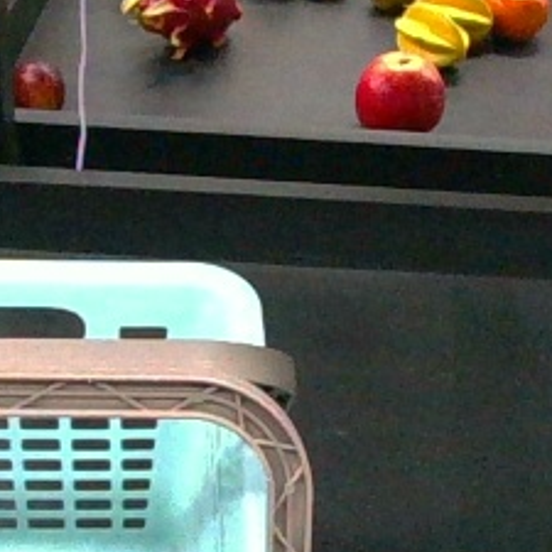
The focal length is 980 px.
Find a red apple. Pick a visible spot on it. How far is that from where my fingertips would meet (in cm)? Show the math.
Where the fingertips would meet: pixel (361, 401), depth ~ 10.2 cm
Red apple: pixel (401, 94), depth ~ 102.4 cm
Ahead = object depth - fingertip depth = 102.4 - 10.2 = 92.2 cm
Right of the fingertips ~ 13.4 cm
Down from the fingertips ~ -15.3 cm
Straight-line distance = sqrt(ahead**2 + right**2 + down**2) = sqrt(92.2**2 + 13.4**2 + (-15.3)**2) = 94.4 cm
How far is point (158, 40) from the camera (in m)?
1.251
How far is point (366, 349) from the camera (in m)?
0.771
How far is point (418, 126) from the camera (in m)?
1.037
